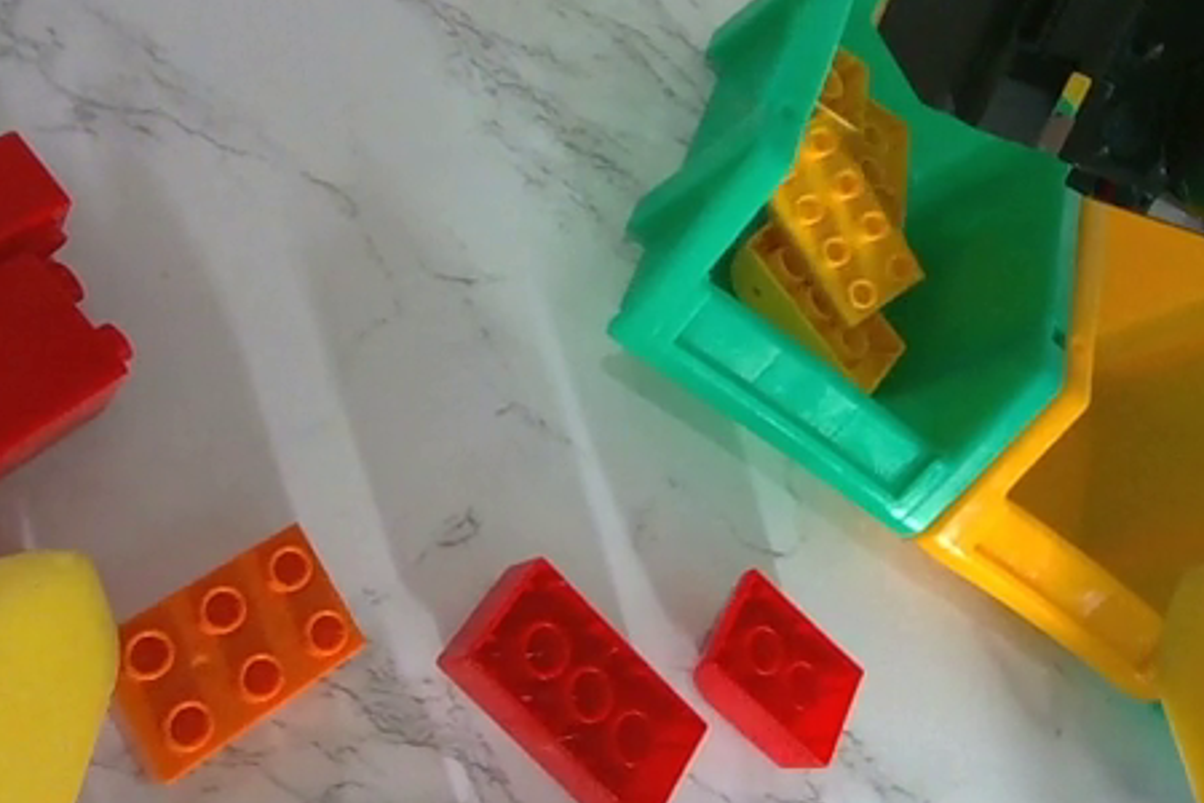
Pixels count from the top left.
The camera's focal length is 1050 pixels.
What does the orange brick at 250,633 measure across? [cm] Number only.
3.1
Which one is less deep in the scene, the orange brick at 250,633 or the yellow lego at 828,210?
orange brick
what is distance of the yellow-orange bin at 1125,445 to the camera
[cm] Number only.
42.5
